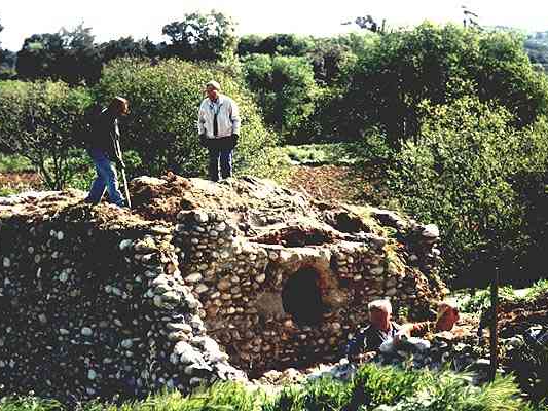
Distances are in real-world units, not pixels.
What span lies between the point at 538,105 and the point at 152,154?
20145mm

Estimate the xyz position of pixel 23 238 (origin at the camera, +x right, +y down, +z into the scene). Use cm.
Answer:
(-430, 57, 1333)

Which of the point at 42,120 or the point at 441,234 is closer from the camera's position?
the point at 441,234

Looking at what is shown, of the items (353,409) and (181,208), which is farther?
(181,208)

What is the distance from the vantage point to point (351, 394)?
8598 mm

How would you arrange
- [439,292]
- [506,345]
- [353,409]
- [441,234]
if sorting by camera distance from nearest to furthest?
[353,409] < [506,345] < [439,292] < [441,234]

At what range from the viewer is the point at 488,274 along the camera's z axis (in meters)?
26.1

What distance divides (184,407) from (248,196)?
6.83 metres

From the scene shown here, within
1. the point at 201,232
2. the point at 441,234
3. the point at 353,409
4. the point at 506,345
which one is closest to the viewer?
the point at 353,409

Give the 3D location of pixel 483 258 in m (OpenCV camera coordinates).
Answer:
(6.67, 1.68, 24.64)

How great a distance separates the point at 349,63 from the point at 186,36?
1058 inches

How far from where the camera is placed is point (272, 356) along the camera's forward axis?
1343 centimetres

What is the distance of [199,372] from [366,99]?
34.6 m

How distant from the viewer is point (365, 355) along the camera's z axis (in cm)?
1028

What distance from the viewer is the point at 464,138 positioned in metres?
25.9

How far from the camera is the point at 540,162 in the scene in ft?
84.2

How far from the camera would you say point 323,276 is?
45.7 feet

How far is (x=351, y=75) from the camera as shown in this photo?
4464 centimetres

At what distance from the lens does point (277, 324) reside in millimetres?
13414

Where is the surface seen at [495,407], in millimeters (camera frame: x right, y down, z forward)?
(2395, 2189, 8395)

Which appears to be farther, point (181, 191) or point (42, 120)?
point (42, 120)

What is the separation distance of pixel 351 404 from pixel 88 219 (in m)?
5.89

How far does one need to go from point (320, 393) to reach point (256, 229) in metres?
5.63
